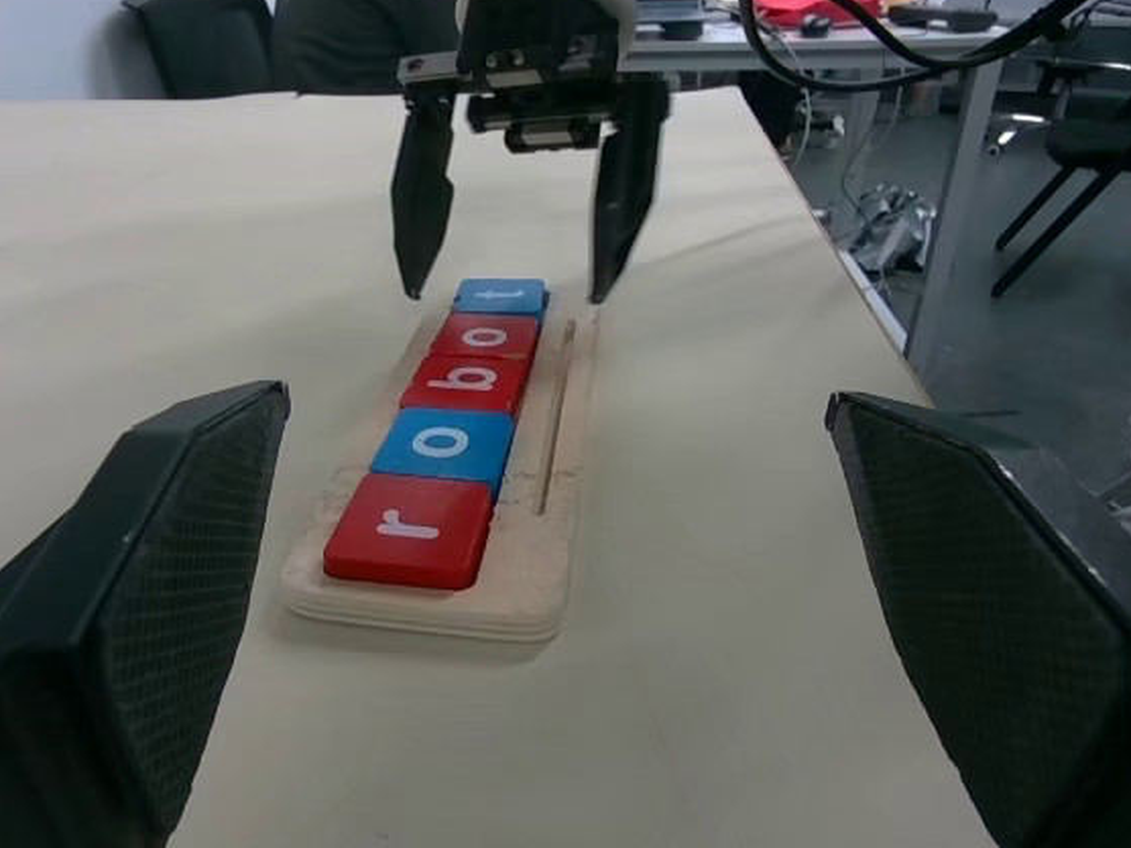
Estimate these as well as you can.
Query: Does the tile at (x=409, y=531) have a width larger than 20 mm? Answer yes or no.
Result: yes
